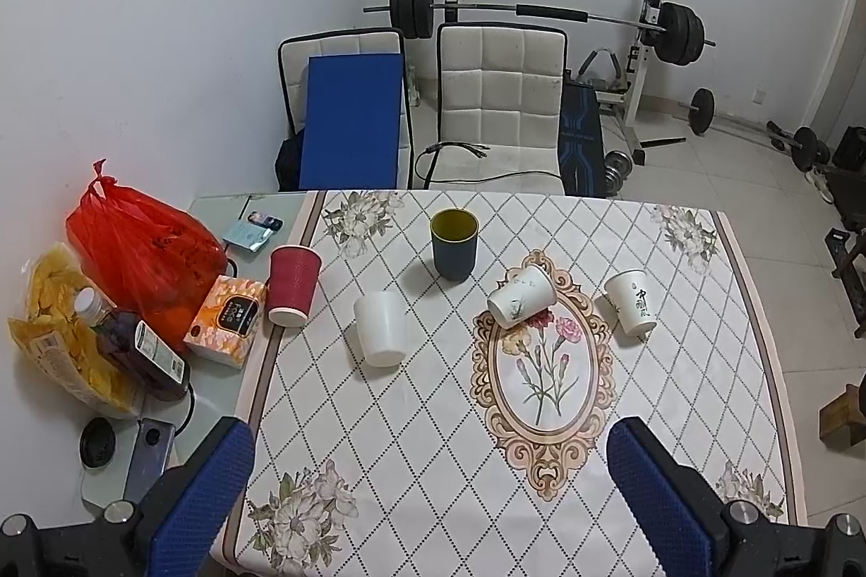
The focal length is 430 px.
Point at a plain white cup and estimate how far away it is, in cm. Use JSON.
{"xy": [380, 312], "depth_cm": 61.4}
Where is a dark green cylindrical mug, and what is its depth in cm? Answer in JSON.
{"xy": [454, 229], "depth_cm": 67.5}
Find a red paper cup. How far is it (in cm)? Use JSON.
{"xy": [293, 276], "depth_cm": 66.7}
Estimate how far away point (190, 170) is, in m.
0.871
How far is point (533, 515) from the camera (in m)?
0.497
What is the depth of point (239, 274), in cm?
76.0
